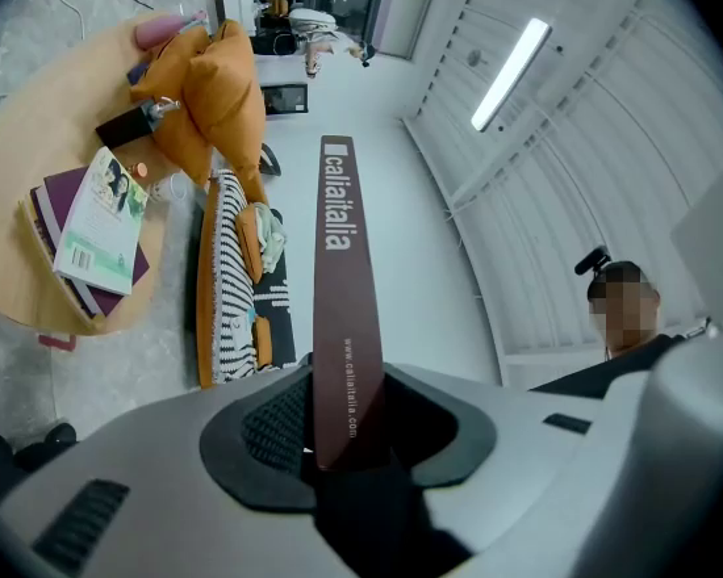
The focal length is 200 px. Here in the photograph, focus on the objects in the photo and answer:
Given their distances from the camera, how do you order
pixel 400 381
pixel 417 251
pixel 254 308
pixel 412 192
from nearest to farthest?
pixel 400 381 → pixel 254 308 → pixel 417 251 → pixel 412 192

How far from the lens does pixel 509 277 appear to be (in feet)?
6.30

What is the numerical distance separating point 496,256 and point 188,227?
2.94 metres

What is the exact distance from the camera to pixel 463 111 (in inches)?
72.91

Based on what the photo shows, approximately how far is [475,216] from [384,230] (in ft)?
3.87

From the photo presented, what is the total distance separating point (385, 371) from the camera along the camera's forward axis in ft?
0.33

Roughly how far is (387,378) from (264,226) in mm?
1522

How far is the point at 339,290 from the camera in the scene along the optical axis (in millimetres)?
109

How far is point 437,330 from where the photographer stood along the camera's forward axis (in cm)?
199.6

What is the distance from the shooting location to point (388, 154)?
2.58 meters

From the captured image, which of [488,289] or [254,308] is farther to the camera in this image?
[488,289]

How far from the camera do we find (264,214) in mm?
1354

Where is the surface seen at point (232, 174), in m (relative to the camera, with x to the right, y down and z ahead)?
(-0.991, -0.885, 1.207)

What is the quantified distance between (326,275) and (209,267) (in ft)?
4.14

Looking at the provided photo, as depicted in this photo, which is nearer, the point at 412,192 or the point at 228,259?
the point at 228,259

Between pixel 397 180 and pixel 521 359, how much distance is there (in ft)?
8.29

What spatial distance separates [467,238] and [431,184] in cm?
99.4

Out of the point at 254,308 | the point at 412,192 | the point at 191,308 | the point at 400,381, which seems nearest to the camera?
the point at 400,381

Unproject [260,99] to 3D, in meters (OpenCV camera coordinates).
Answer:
(-0.294, -0.574, 0.404)

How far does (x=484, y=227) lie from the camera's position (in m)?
2.13

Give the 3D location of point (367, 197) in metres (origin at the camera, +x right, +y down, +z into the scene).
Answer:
(0.083, -1.105, 2.267)

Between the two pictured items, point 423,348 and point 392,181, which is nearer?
point 423,348

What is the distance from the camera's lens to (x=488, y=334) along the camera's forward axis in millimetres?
2118
